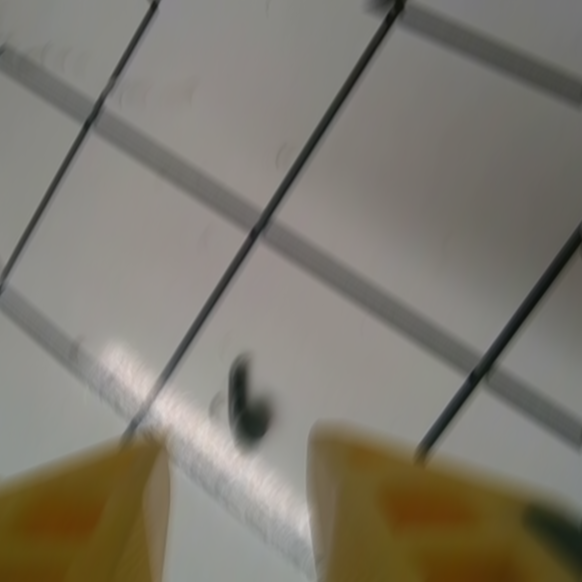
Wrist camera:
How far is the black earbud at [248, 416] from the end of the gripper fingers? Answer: 5.0 inches in a straight line.
